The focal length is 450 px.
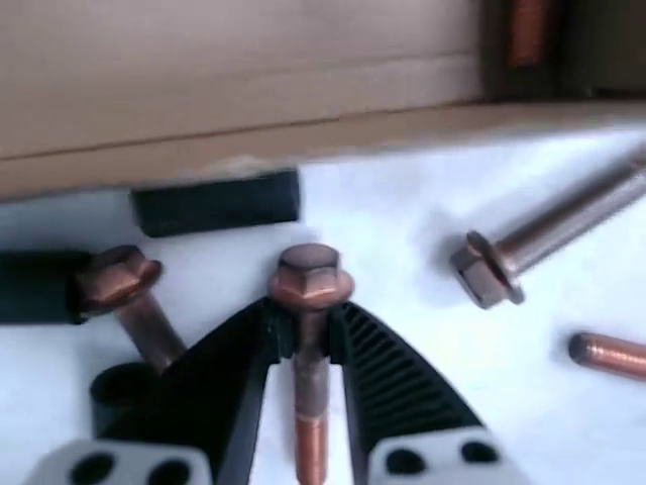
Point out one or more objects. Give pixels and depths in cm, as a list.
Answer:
- cardboard box [253, 91]: 10.9 cm
- copper bolt [310, 288]: 11.3 cm
- black sleeve [217, 200]: 10.3 cm

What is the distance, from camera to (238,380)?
0.097 metres

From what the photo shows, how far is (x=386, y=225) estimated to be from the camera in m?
0.124

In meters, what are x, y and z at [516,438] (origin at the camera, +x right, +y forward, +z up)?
(0.061, 0.145, -0.062)

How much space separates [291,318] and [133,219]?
0.049 meters

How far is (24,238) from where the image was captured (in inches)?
4.83

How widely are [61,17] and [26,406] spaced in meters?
0.109

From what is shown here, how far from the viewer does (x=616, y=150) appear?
11.8cm

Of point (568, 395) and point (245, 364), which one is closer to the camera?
point (245, 364)

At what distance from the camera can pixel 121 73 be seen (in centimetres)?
10.8

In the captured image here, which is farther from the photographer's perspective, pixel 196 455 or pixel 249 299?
pixel 249 299

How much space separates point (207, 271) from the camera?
0.127 meters

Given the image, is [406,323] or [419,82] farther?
[406,323]

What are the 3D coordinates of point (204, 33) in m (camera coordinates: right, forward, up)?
(-0.028, 0.106, 0.048)

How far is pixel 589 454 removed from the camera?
0.147 meters

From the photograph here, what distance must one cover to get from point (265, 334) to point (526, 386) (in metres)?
0.083

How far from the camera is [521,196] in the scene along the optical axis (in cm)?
12.2

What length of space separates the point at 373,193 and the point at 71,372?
0.332 feet
